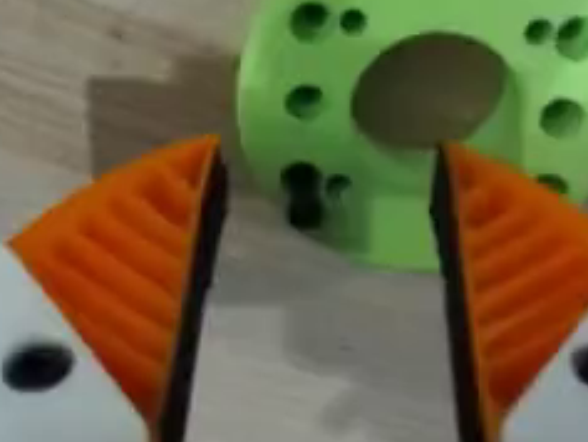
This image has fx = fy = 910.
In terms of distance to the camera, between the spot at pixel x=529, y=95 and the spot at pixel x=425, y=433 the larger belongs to the spot at pixel x=425, y=433.
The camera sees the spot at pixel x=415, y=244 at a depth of 0.228 m.
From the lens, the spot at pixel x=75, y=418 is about 0.127 m away.
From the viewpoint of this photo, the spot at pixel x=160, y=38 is 0.213 m away.
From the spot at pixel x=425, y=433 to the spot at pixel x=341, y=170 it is 0.100 m.
